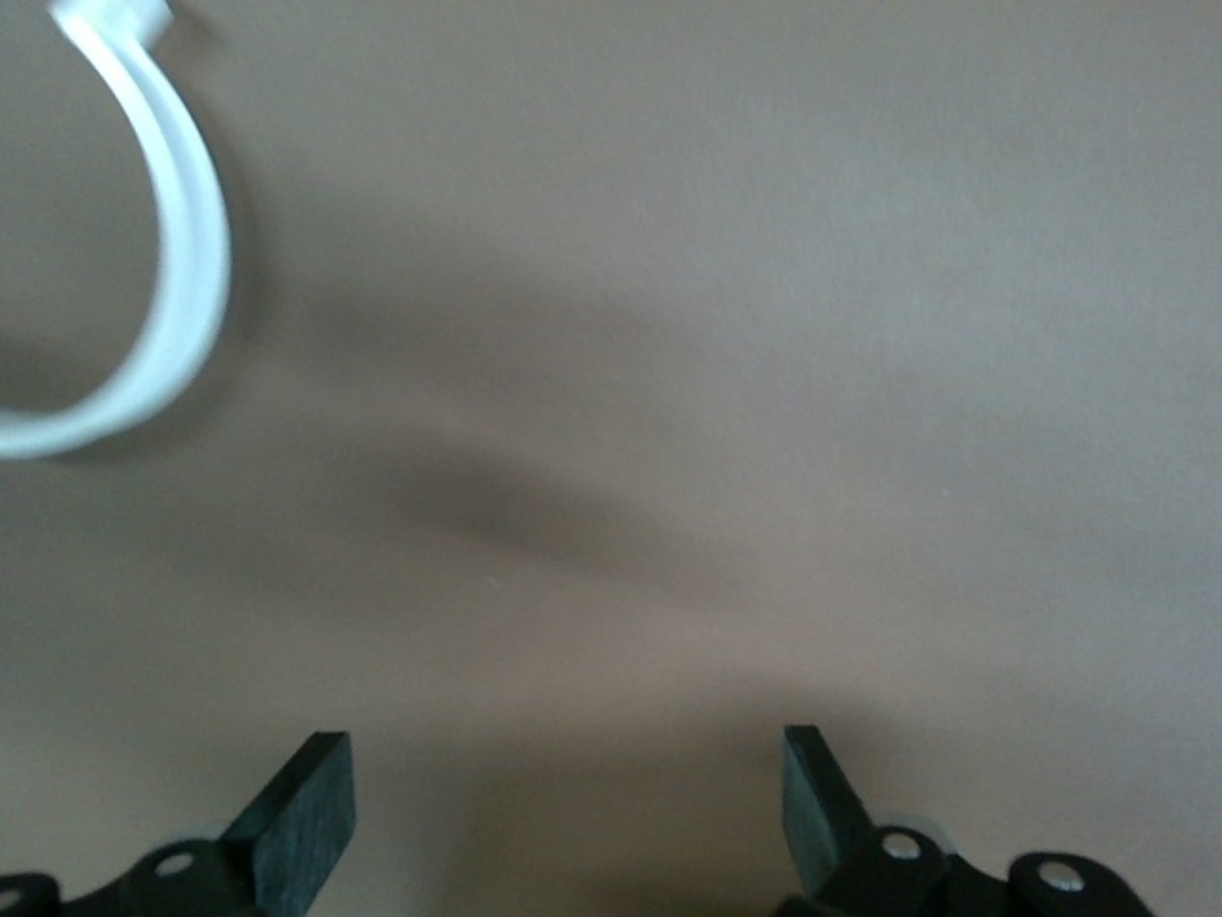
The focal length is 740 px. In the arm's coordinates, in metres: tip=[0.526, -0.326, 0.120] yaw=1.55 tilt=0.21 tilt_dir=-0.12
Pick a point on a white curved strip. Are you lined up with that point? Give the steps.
White curved strip: at (117, 33)
Going straight down, the gripper lands at: (595, 536)
Offset right in the image ≈ -0.143 m
Offset up in the image ≈ 0.173 m
Image right, in the arm's axes = (cos(yaw), sin(yaw)) = (cos(1.55), sin(1.55)) = (0.021, 1.000)
Image up, in the arm's axes = (-sin(yaw), cos(yaw)) = (-1.000, 0.021)
Move = offset right × image right + offset up × image up = -0.143 × (0.021, 1.000) + 0.173 × (-1.000, 0.021) = (-0.176, -0.139) m
Goal = tip + move = (0.526, -0.326) + (-0.176, -0.139) = (0.350, -0.465) m
Length of the move = √((-0.176)² + (-0.139)²) = 0.224 m
Lined up (within 0.02 m)? 0.224 ≥ 0.02, so no
